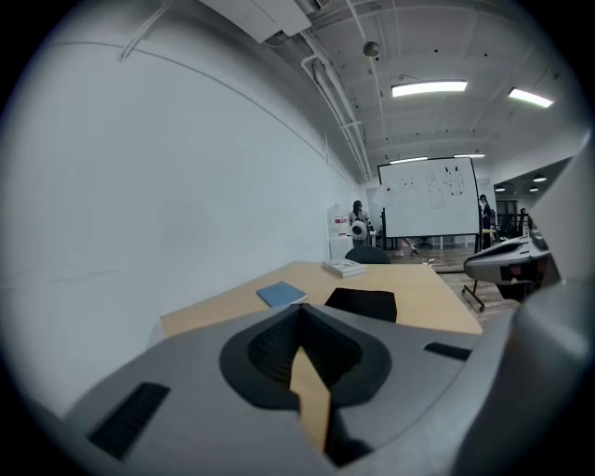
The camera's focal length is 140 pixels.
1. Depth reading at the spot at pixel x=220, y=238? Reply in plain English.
About 65 cm from the camera.
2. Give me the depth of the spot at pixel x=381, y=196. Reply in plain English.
Roughly 142 cm.
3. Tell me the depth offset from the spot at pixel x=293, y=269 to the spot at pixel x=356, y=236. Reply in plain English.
The spot at pixel x=356, y=236 is farther by 145 cm.
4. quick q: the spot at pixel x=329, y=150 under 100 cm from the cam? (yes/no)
No.
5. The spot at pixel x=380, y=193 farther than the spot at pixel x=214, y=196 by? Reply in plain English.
81 cm.
